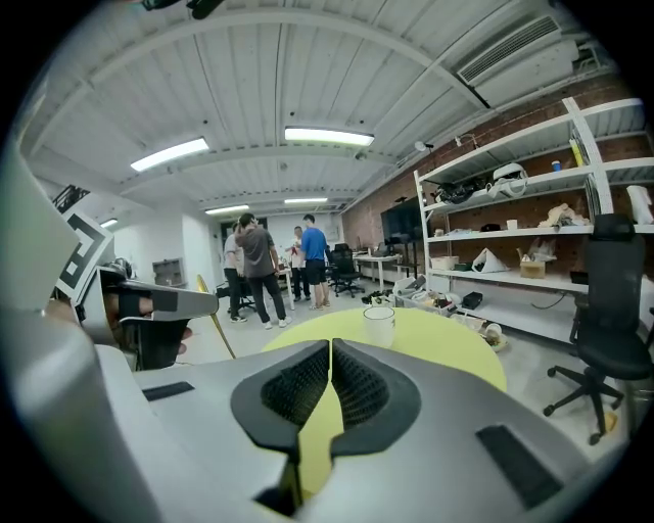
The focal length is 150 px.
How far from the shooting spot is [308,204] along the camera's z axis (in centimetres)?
570.0

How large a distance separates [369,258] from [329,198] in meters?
3.102

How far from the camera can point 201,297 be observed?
5.49 inches

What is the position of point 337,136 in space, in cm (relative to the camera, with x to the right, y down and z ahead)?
(11.5, -189.6, 195.4)

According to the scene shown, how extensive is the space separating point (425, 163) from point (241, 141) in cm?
357.9

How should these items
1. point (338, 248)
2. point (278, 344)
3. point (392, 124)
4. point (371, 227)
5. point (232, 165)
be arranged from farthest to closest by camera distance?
point (371, 227) > point (338, 248) > point (232, 165) > point (392, 124) > point (278, 344)

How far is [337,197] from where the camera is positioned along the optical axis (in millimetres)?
5307

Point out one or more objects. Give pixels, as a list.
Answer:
- spoon (215, 316)

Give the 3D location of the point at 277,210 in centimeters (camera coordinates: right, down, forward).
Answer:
(-208.1, -203.9, 579.5)

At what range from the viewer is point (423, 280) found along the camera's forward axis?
2.217m

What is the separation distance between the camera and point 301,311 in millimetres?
3023

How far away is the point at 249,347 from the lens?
1.814 meters

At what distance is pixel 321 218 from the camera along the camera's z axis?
6.211 meters

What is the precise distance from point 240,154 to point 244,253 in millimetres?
1954

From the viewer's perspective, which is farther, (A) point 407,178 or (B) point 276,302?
(A) point 407,178

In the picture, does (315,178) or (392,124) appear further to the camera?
(315,178)

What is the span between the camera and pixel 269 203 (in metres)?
5.185

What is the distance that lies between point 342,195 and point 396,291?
165.11 inches
